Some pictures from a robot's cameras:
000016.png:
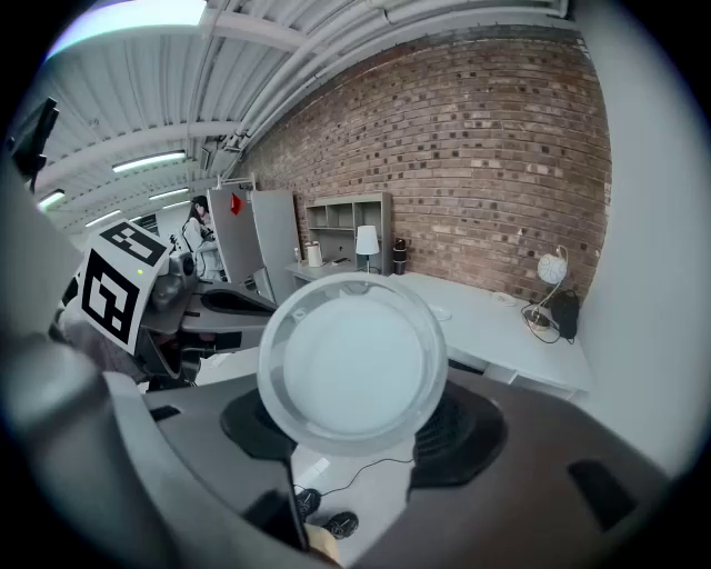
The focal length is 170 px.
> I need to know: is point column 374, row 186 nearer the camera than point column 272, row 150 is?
yes
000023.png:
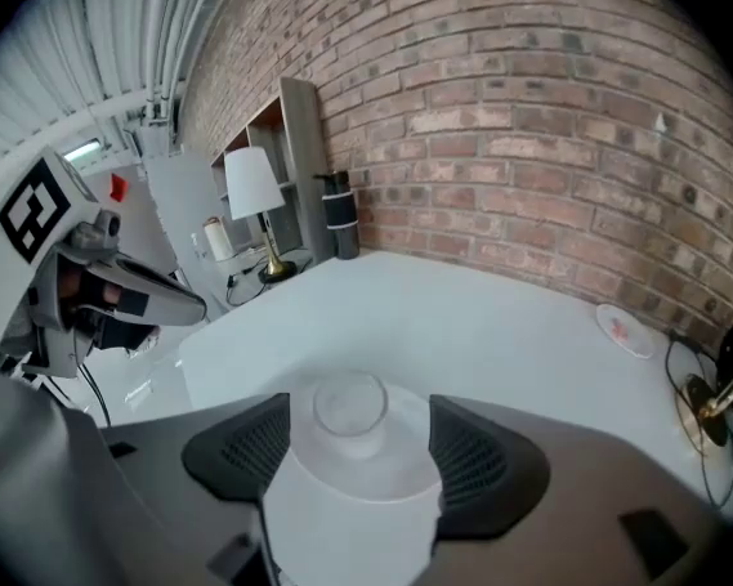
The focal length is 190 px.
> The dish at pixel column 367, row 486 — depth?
about 0.13m
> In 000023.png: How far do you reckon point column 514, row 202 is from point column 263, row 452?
about 0.52m
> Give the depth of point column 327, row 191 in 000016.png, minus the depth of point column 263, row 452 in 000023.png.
1.41m
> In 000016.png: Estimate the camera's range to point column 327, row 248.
about 1.71m
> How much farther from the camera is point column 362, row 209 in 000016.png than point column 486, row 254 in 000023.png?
0.84m
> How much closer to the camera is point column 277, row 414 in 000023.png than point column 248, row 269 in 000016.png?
1.39m
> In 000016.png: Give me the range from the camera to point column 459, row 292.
about 0.93m
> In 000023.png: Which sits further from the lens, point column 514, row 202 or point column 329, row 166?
point column 329, row 166
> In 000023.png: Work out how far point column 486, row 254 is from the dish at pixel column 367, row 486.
about 0.49m
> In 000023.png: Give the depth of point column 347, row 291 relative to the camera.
about 0.42m
